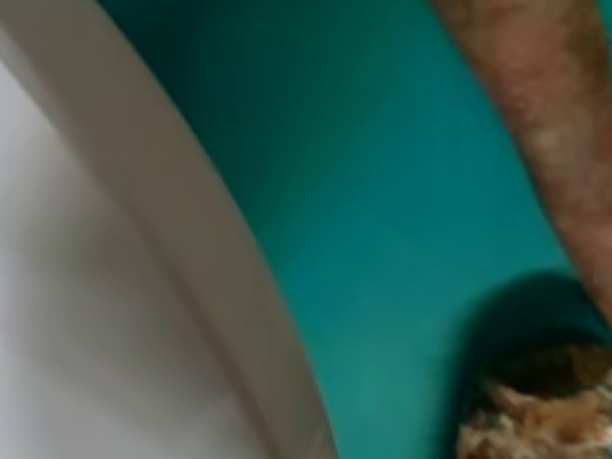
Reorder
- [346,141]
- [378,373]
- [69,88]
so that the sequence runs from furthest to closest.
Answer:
1. [378,373]
2. [346,141]
3. [69,88]

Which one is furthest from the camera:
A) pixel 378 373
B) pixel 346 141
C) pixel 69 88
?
pixel 378 373

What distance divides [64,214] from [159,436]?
0.029 metres

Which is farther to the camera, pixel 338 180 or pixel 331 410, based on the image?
pixel 331 410

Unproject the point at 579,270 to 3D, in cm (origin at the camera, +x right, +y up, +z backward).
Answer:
(5.0, -0.7, -15.4)

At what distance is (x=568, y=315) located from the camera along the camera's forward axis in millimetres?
172

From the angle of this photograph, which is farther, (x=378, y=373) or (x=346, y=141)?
(x=378, y=373)

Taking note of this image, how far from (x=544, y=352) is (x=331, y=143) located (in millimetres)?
58

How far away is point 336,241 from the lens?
0.171m

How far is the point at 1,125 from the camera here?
0.087 metres

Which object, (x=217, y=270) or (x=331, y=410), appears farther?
(x=331, y=410)

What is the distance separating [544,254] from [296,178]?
51 mm

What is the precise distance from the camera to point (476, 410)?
0.538 ft

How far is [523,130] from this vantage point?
138mm

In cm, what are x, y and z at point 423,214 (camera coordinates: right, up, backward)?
(2.3, 0.3, -16.6)

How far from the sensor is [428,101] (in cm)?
15.7

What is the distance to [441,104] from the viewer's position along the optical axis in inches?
6.17

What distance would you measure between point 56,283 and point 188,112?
0.238 ft

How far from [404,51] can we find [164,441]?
0.085 m

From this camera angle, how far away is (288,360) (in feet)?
0.250

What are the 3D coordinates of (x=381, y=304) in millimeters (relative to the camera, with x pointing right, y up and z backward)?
(16, -16, -176)

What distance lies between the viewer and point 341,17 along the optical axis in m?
0.152
